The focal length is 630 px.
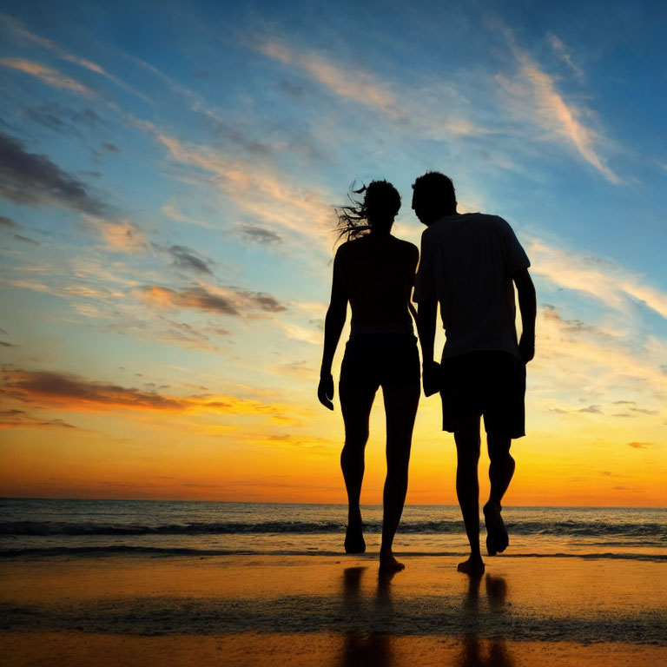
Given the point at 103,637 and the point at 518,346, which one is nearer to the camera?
the point at 103,637

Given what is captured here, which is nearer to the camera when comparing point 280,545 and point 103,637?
point 103,637

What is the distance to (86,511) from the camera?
1084 inches

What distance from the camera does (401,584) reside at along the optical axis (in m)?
3.15

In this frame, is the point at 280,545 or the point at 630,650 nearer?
the point at 630,650

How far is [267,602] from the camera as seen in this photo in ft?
8.56

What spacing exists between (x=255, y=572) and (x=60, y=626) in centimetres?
176

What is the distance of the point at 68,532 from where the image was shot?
11508mm

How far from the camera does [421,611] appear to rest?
92.8 inches

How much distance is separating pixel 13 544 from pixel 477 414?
7044 millimetres

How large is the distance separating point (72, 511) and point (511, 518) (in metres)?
18.3

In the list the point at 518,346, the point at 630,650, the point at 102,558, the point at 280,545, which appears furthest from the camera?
the point at 280,545

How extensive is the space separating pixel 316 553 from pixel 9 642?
366 centimetres

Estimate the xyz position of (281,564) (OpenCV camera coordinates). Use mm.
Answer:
(-353, 1577, 4312)

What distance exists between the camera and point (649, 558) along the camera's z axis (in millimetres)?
4922

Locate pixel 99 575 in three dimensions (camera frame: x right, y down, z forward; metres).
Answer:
(-1.33, 1.37, 3.58)

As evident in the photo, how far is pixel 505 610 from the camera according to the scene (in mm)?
2400

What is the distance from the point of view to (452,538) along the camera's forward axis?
10148 mm

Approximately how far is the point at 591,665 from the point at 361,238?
10.0 ft

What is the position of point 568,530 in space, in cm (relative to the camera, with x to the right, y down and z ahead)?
(545, 456, 1462)

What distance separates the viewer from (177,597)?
2.73 metres

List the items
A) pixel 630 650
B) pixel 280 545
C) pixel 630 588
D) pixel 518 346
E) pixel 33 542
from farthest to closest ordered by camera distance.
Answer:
pixel 33 542
pixel 280 545
pixel 518 346
pixel 630 588
pixel 630 650

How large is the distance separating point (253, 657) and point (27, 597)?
1562 millimetres
